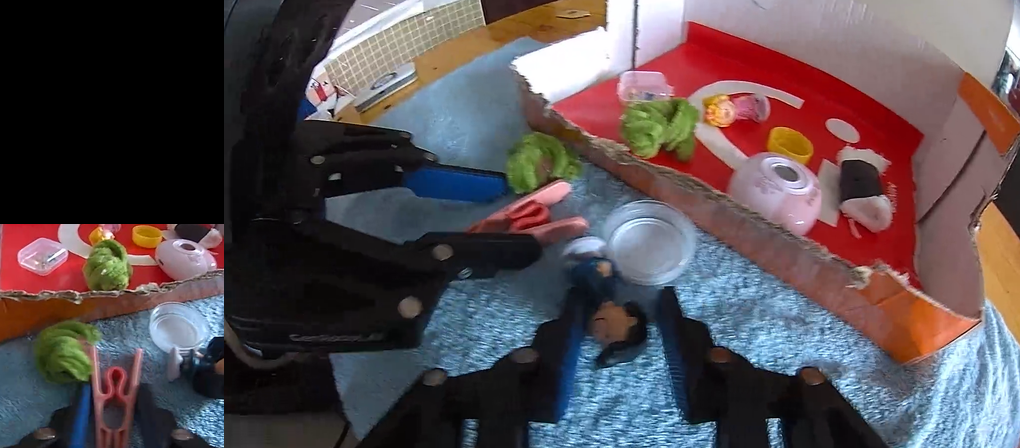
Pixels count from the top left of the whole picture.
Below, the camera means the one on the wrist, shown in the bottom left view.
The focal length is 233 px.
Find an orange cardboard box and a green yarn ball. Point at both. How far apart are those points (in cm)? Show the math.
Orange cardboard box: pixel (51, 307), depth ≈ 11.6 cm
Green yarn ball: pixel (64, 354), depth ≈ 10.8 cm
Offset across the image ≈ 2.5 cm
Depth offset = 11.6 - 10.8 = 0.8 cm
Distance = √(offset across the image² + depth offset²) = √(2.5² + 0.8²) = 2.6 cm
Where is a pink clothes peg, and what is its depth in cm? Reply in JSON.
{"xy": [115, 406], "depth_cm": 12.0}
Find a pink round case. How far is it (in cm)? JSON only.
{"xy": [184, 259], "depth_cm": 16.4}
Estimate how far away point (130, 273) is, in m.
0.165
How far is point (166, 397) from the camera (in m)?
0.125
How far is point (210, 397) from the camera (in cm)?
12.3
